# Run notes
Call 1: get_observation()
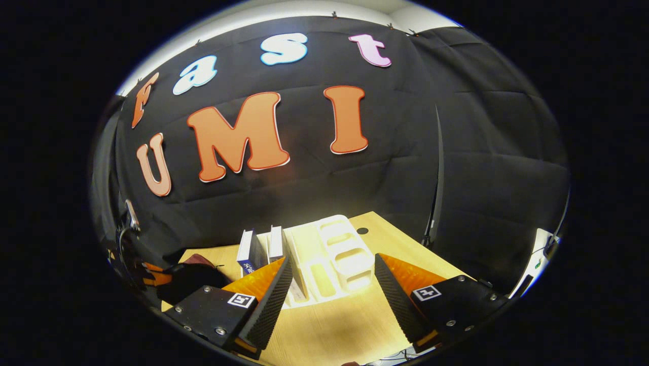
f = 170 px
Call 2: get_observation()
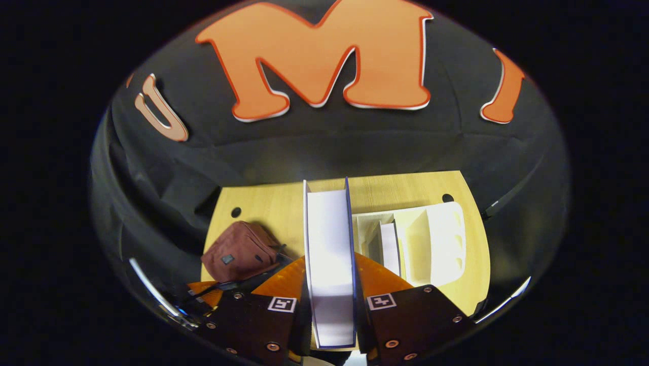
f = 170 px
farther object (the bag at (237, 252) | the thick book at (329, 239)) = bag
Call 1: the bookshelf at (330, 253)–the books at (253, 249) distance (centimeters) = 19.7
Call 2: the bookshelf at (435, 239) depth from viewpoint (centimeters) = 29.4
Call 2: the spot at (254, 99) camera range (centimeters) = 22.4
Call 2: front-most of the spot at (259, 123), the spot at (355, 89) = spot at (355, 89)
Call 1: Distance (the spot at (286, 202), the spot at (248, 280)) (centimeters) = 55.3
